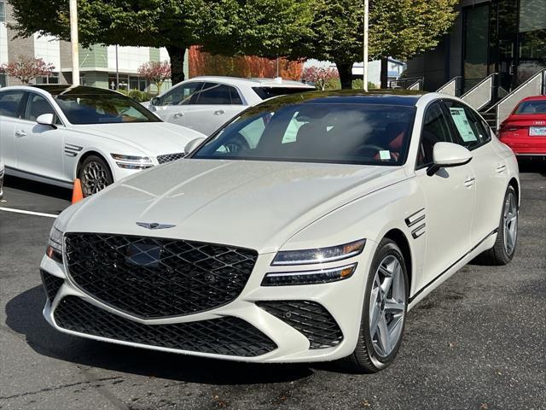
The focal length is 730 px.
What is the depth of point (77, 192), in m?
6.980
